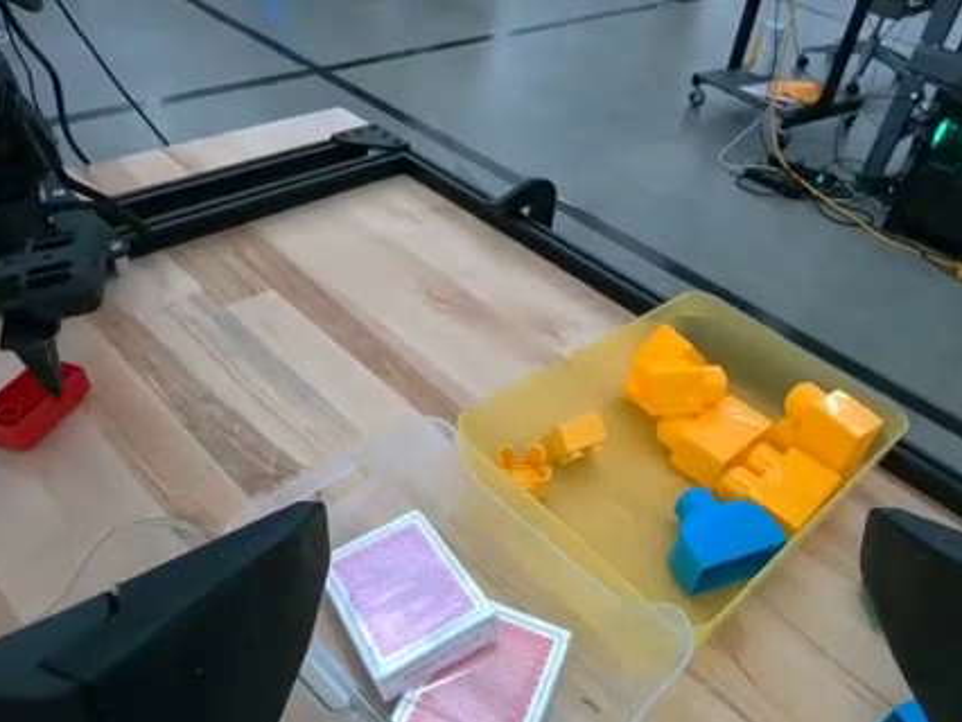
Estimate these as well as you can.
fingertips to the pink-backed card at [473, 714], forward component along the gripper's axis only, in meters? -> approx. 0.182 meters
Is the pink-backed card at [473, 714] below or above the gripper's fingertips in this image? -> below
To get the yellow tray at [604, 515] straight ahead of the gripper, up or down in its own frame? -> down
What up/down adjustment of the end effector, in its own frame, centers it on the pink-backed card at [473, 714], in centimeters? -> down by 20.5 centimeters
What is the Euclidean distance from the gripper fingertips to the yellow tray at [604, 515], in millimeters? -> approx. 378 millimeters
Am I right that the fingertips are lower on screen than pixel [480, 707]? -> no
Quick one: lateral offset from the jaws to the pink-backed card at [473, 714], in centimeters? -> left by 3.9 centimeters
